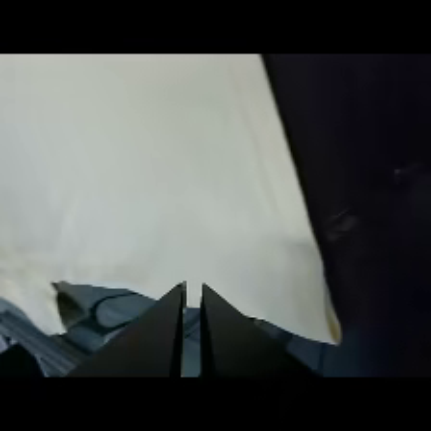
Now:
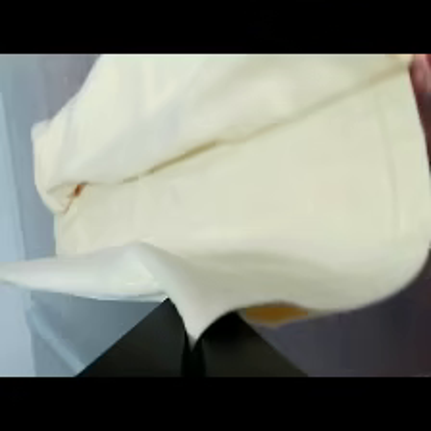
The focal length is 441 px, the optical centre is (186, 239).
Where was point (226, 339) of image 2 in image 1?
on the gripper
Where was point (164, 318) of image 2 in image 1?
on the gripper
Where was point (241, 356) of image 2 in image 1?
on the gripper
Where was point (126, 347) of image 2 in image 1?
on the gripper
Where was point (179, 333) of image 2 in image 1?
on the gripper
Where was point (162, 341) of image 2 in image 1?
on the gripper
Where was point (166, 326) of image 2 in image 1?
on the gripper
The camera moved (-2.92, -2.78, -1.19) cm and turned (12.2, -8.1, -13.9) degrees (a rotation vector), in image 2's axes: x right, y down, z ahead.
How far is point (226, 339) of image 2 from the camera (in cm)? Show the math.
Same point in image 1: it moves with the camera, so can't triangulate
Depth: about 14.2 cm
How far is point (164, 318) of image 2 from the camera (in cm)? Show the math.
Same point in image 1: it moves with the camera, so can't triangulate
Depth: about 15.7 cm
